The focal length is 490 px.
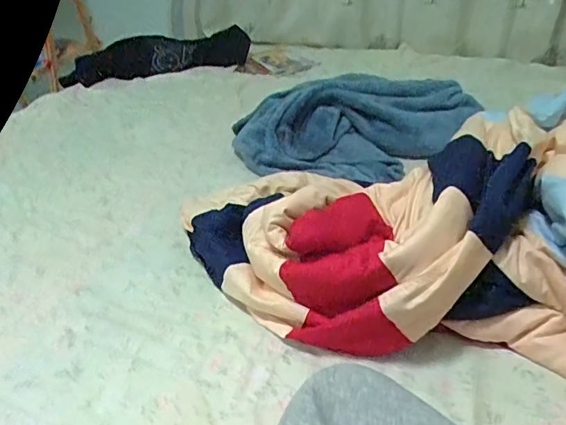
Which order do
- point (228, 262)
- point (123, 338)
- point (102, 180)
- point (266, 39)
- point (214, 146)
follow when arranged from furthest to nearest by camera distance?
point (266, 39)
point (214, 146)
point (102, 180)
point (228, 262)
point (123, 338)

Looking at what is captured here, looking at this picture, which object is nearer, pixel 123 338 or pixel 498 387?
pixel 498 387

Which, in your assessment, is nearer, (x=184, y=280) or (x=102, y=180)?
(x=184, y=280)

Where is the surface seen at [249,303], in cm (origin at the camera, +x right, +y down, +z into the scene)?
(-4.7, 12.6, 69.1)

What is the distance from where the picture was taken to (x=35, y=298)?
0.74 m

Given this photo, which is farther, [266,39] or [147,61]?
[266,39]

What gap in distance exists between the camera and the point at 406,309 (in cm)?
57.7

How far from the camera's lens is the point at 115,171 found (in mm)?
1081

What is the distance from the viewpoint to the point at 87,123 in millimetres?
1276

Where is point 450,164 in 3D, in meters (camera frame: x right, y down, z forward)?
(0.241, -0.068, 0.711)

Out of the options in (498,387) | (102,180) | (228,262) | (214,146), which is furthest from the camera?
(214,146)

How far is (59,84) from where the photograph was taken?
146.6 cm

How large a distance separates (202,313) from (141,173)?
46.9 centimetres

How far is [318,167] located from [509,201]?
17.85 inches

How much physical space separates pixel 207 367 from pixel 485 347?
1.194 feet

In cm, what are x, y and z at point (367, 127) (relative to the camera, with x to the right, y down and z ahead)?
(17.9, -17.9, 104.1)

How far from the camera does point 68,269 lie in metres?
0.80

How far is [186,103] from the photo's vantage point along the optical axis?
1.35 metres

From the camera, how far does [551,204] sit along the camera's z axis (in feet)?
1.97

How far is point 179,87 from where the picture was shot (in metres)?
1.43

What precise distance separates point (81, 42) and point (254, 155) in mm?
1052

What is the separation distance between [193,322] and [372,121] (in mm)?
579

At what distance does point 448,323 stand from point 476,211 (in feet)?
0.49
